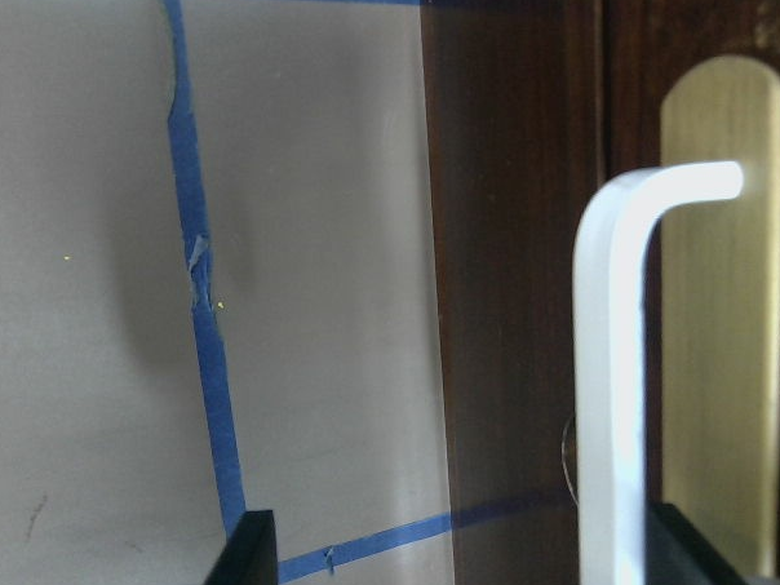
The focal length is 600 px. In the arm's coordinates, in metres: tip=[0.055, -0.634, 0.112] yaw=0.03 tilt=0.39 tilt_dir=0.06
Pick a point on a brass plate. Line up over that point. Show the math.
Brass plate: at (727, 318)
Where the gripper would land: (340, 414)
Gap right in the picture ≈ 0.044 m
Gap up in the picture ≈ 0.057 m
Picture right, in the arm's axes = (cos(yaw), sin(yaw)) = (cos(0.03), sin(0.03)) = (1.000, 0.030)
Picture up, in the arm's axes = (-sin(yaw), cos(yaw)) = (-0.030, 1.000)
Move = gap right × picture right + gap up × picture up = 0.044 × (1.000, 0.030) + 0.057 × (-0.030, 1.000) = (0.042, 0.058) m
Target = tip + move = (0.055, -0.634) + (0.042, 0.058) = (0.097, -0.576) m
Length of the move = √(0.042² + 0.058²) = 0.072 m
Lined up already (within 0.02 m)? 0.072 ≥ 0.02, so no
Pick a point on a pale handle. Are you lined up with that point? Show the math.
Pale handle: at (610, 382)
Where the gripper would land: (340, 414)
Gap right in the picture ≈ 0.014 m
Gap up in the picture ≈ 0.045 m
Picture right, in the arm's axes = (cos(yaw), sin(yaw)) = (cos(0.03), sin(0.03)) = (1.000, 0.030)
Picture up, in the arm's axes = (-sin(yaw), cos(yaw)) = (-0.030, 1.000)
Move = gap right × picture right + gap up × picture up = 0.014 × (1.000, 0.030) + 0.045 × (-0.030, 1.000) = (0.013, 0.045) m
Target = tip + move = (0.055, -0.634) + (0.013, 0.045) = (0.068, -0.589) m
Length of the move = √(0.013² + 0.045²) = 0.047 m
Lined up (within 0.02 m)? 0.047 ≥ 0.02, so no
